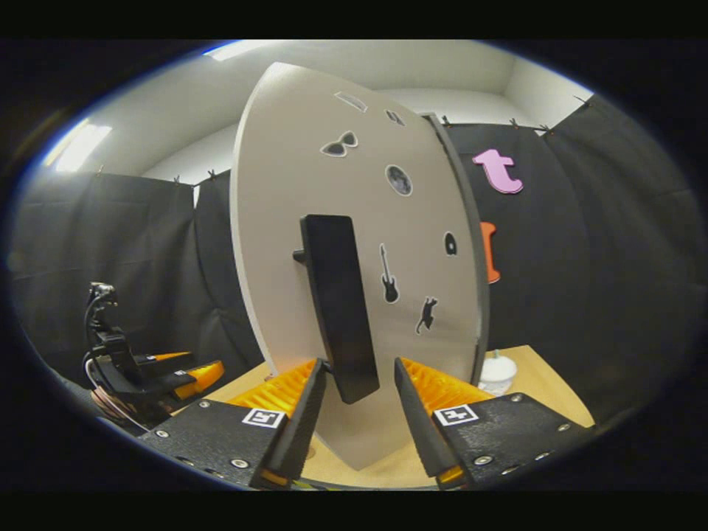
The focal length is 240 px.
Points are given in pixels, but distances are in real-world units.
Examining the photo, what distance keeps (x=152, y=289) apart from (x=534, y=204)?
5.898 ft

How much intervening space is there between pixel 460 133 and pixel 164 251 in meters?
1.49

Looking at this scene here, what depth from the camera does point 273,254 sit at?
133mm

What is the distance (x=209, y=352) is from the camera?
39.56 inches

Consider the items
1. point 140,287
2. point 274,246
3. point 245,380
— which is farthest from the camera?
point 140,287

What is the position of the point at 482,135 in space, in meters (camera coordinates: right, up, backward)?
(0.512, 0.608, -0.744)

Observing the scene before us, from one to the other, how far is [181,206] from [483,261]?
1.34 m

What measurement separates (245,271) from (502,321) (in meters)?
0.91

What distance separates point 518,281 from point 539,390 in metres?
0.48

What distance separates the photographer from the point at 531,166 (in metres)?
0.69

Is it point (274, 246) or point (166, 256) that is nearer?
point (274, 246)

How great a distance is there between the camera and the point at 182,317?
0.98m

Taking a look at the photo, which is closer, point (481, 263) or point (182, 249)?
point (481, 263)

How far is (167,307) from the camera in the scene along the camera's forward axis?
96.6cm

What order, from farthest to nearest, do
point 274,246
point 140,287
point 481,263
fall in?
point 140,287
point 481,263
point 274,246

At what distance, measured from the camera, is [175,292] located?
0.98m

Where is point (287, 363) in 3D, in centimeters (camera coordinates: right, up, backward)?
(-3.9, -6.4, -12.7)

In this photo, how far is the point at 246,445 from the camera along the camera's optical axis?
0.149 ft

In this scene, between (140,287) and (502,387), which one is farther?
(140,287)

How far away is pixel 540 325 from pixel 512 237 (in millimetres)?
401

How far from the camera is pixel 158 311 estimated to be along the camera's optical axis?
953 mm

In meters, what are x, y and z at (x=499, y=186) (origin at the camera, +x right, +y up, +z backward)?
(0.531, 0.342, -0.737)

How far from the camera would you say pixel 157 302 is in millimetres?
953
